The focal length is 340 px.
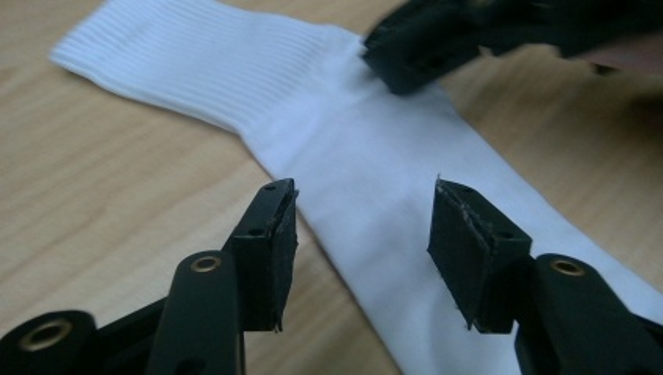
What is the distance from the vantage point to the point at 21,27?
169 mm

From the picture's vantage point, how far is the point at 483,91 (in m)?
0.156

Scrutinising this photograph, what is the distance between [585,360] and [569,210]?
0.331 ft

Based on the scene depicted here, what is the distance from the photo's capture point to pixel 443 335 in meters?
0.106

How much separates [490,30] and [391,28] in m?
0.037

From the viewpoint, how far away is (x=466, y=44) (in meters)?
0.118

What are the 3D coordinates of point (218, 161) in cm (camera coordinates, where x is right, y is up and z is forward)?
(-4.5, 1.0, 13.4)

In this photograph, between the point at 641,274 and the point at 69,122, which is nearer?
the point at 641,274

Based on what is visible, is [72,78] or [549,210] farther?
[72,78]

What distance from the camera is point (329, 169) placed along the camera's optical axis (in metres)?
0.131

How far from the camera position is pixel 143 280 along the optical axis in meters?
0.111

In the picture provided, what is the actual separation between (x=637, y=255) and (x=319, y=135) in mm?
124

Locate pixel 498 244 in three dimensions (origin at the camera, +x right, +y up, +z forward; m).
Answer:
(0.033, -0.011, 0.066)

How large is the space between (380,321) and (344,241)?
2.9cm

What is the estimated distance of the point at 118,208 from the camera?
0.405ft

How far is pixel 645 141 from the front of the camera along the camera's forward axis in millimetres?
145

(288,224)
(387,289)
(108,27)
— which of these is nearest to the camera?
(288,224)
